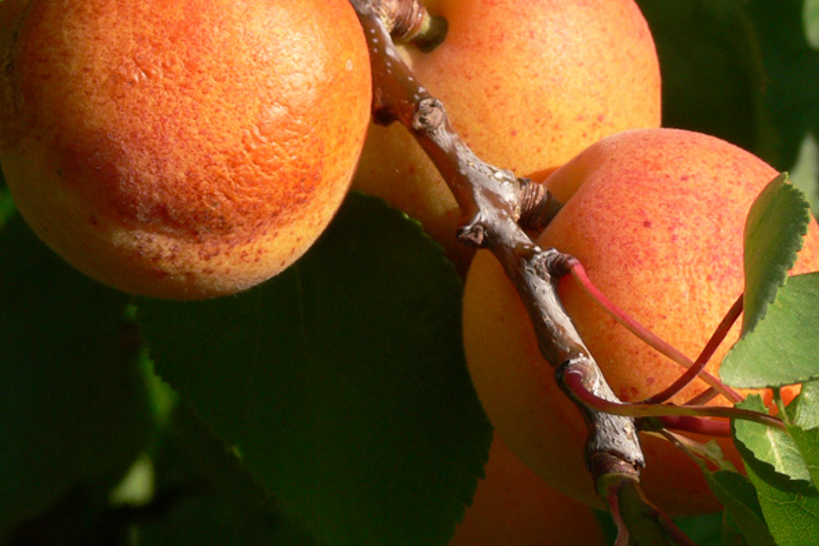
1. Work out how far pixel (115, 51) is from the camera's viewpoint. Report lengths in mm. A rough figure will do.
318 mm
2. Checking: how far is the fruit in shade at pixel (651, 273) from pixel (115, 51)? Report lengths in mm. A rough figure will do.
74 mm
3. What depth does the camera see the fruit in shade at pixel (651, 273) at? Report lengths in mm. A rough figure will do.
325 mm
